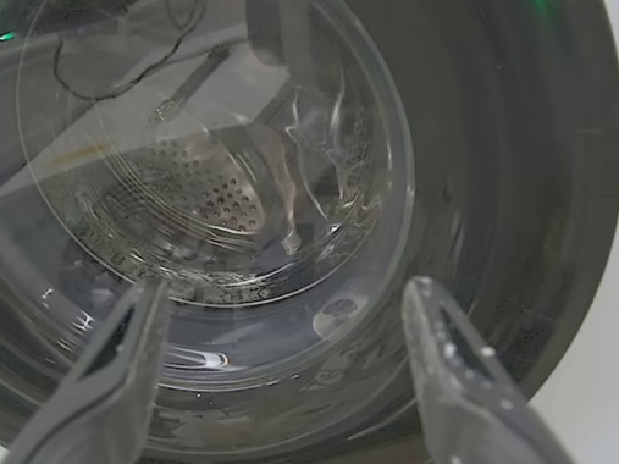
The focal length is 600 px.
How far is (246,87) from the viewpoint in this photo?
0.383 meters

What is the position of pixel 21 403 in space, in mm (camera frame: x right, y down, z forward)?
(-215, 127, 429)

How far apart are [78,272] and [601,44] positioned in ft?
1.212

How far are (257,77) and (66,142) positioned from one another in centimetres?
14.4

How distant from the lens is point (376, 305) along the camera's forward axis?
1.249 feet

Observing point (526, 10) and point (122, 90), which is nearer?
point (526, 10)

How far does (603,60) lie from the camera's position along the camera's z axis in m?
0.268

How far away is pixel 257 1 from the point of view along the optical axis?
0.349 meters

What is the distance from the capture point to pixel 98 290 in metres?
0.455

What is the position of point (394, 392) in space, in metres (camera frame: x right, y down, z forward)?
(0.053, 0.101, 0.378)

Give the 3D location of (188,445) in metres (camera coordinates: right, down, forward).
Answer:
(-0.089, 0.156, 0.429)

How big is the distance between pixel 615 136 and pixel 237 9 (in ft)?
0.703

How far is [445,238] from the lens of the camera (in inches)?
13.27

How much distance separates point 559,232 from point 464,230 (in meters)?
0.048

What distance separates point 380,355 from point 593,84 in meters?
0.197

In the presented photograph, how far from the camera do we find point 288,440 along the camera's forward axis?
40.9 centimetres

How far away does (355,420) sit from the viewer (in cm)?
39.2

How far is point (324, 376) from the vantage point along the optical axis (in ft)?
1.319

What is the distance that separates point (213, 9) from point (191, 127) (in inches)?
3.11
